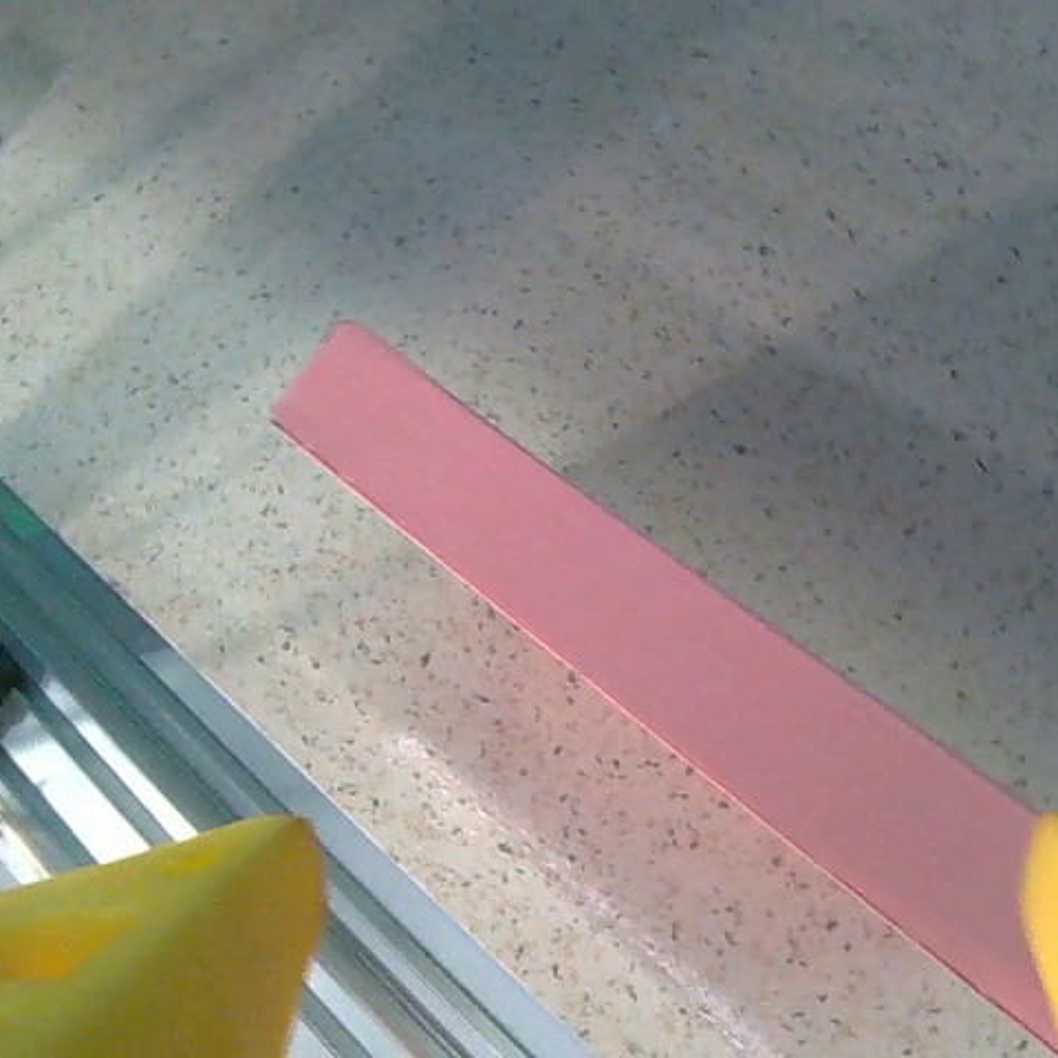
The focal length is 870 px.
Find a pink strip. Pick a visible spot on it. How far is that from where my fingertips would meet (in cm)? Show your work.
Where the fingertips would meet: pixel (670, 858), depth ≈ 9.3 cm
Pink strip: pixel (854, 783), depth ≈ 14.2 cm
Forward = object depth − fingertip depth = 14.2 − 9.3 = 4.9 cm
Right of the fingertips ≈ 3.1 cm
Down from the fingertips ≈ 0.6 cm
Total distance = √(forward² + right² + down²) = √(4.9² + 3.1² + 0.6²) = 5.8 cm
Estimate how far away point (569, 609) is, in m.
0.16
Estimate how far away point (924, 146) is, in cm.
29.9
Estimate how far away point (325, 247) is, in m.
0.37
